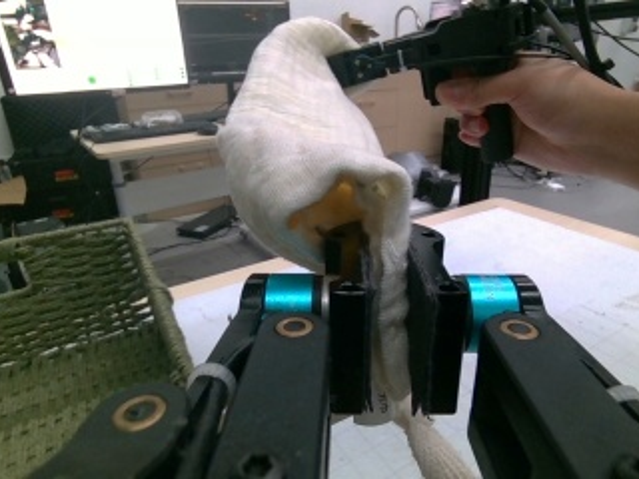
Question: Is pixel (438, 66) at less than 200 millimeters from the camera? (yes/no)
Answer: No

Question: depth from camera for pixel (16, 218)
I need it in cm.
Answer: 257.4 centimeters

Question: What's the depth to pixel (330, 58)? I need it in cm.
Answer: 30.5 centimeters

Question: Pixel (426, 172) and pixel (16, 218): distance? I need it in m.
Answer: 2.460 meters

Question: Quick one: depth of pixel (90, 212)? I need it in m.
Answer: 2.597 meters

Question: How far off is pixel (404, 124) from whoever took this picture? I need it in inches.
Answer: 131.5 inches

